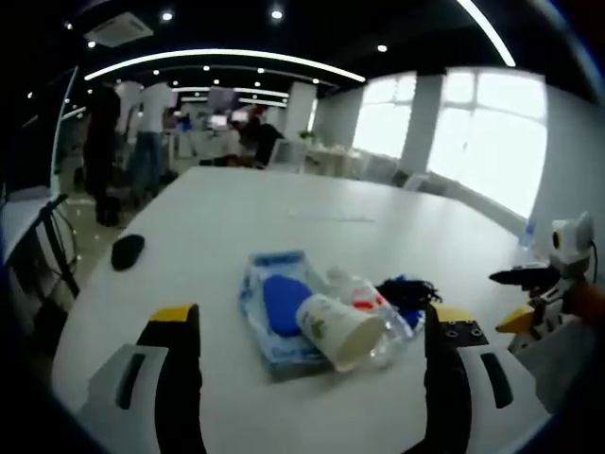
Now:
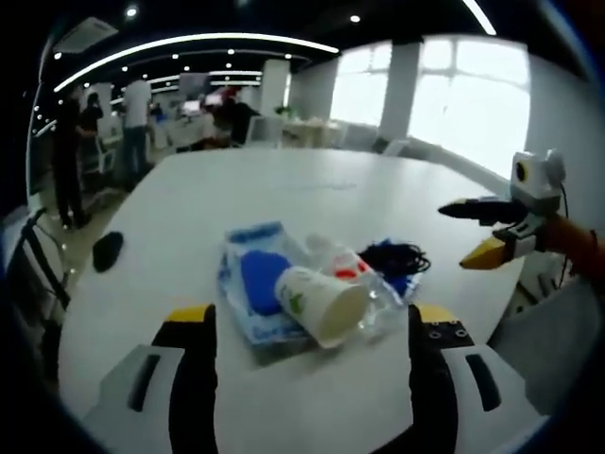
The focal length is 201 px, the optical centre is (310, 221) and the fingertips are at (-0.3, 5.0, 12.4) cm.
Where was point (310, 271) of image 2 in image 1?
[330, 300]
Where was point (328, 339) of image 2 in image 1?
[343, 363]
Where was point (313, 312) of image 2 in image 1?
[334, 338]
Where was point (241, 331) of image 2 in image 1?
[260, 350]
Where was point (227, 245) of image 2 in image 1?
[251, 268]
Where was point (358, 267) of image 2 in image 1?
[376, 300]
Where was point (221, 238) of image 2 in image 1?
[245, 260]
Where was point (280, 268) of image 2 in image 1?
[302, 295]
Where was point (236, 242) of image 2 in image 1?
[260, 266]
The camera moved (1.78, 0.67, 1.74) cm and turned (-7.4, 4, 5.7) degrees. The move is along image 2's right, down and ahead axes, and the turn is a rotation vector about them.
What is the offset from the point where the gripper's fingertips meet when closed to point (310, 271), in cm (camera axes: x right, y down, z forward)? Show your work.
Match in image 1: (330, 300)
Lens distortion: too large to triangulate
Depth ≈ 20.6 cm
Right of the camera = (x - centre x) * depth / focal length = (310 - 310) * 20.6 / 201 = 0.0 cm
Down from the camera = (y - centre y) * depth / focal length = (271 - 221) * 20.6 / 201 = 5.1 cm
Offset = (right, down, depth) - fingertips = (0.0, 5.1, 20.6) - (-0.3, 5.0, 12.4) = (0.3, 0.1, 8.2) cm
Is that point where the fingertips would close? no
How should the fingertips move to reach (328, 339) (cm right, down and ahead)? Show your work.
Match in image 1: (343, 363)
Lens distortion: too large to triangulate
Depth ≈ 16.8 cm
Right of the camera ≈ 1.7 cm
Down from the camera ≈ 11.2 cm
Offset = (right, down, depth) - fingertips = (1.7, 11.2, 16.8) - (-0.3, 5.0, 12.4) = (2.0, 6.2, 4.4) cm
Is that point where the fingertips would close? no
